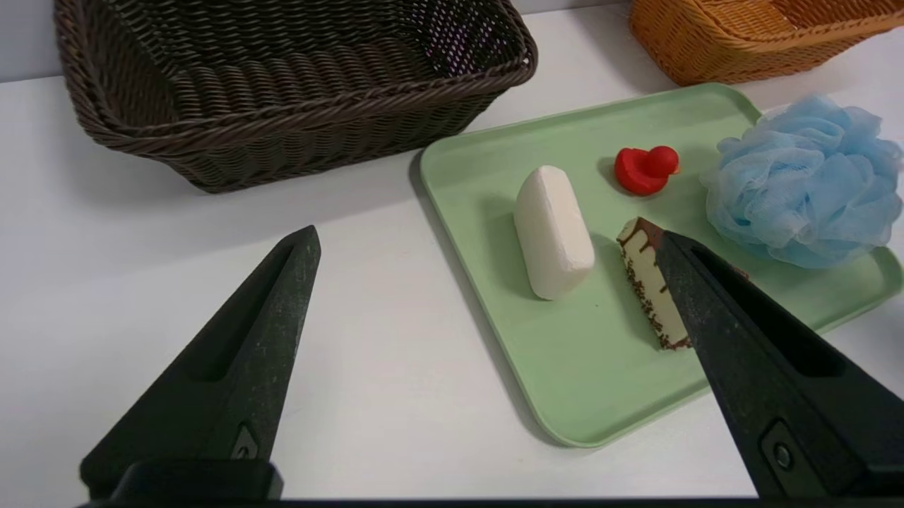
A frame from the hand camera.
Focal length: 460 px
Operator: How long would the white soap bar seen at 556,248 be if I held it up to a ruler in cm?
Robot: 9.0
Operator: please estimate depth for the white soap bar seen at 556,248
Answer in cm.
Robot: 30.4
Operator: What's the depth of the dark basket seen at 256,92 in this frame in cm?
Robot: 39.2
